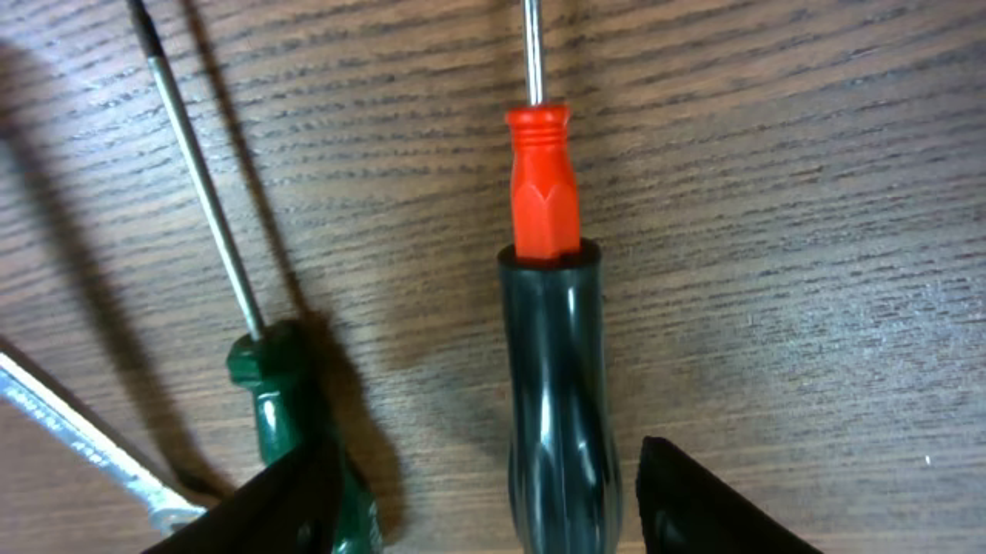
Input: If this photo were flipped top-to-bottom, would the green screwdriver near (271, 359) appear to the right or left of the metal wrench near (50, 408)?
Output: right
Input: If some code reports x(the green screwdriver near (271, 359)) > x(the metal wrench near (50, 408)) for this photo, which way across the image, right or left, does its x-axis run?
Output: right
